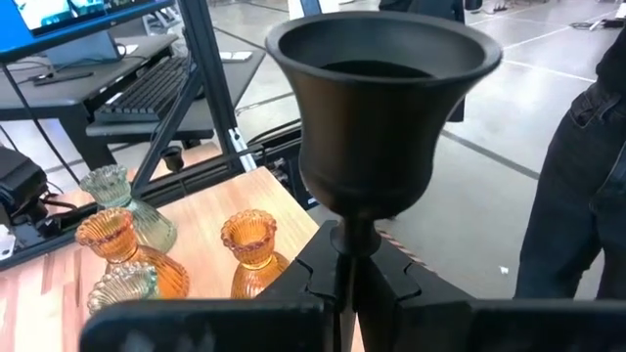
I'd like the distance from the camera to the black goblet-shaped candle stick holder at pixel (380,108). Give it in centimeters. about 5.5cm
Is point (470,35) further back in the scene than point (474,171)? Write 1 for yes and 0 for no. 0
Compare point (67,311) with point (484,128): which one is closer to the camera? point (67,311)
From where the camera stands, is point (60,266) or point (327,180) closer? point (327,180)
What depth does the camera see point (351,257) at (centimeters)? about 8.2cm
Tell me how far it is between the black goblet-shaped candle stick holder at pixel (380,108) and point (327,180). Give it in centimeters. about 2.1cm
Give me the direct distance from point (484,128) to point (351,257). Give it in centimeters. about 250.7cm
